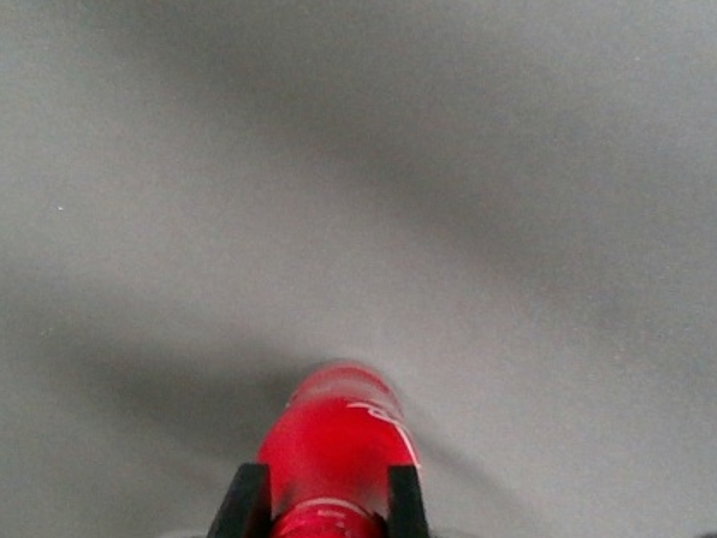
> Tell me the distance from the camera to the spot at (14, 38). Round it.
0.30 m
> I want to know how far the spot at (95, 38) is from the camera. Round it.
0.31 m
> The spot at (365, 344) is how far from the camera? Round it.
0.31 m
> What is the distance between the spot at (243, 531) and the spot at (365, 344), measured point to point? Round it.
0.19 m
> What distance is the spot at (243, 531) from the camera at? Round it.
0.12 m
